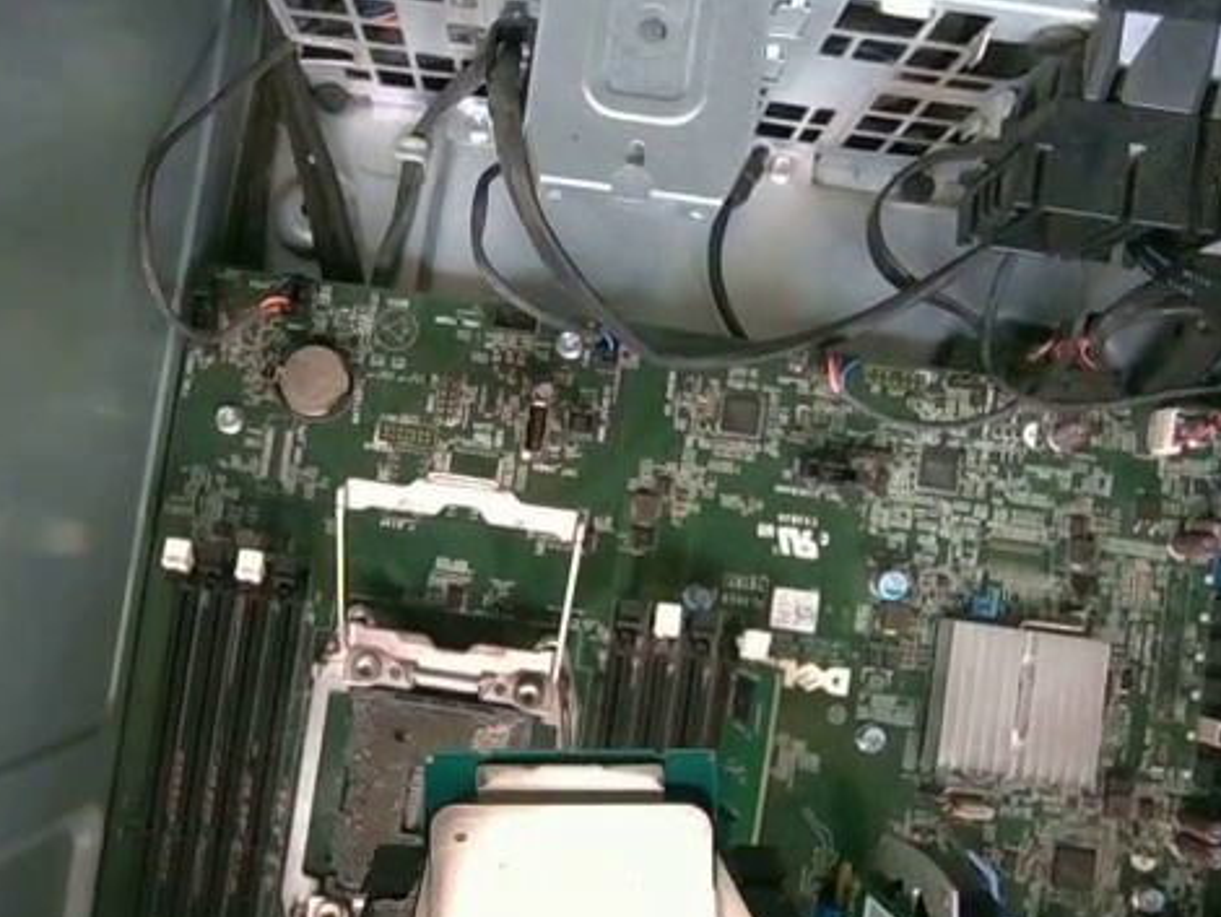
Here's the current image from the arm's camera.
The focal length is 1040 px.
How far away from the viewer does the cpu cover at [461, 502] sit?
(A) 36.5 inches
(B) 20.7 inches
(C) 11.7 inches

(C)

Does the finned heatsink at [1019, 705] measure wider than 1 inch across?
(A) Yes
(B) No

(A)

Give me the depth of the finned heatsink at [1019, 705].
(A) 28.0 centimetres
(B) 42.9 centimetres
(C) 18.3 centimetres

(A)

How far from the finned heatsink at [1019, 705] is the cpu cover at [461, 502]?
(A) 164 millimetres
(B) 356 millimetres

(A)

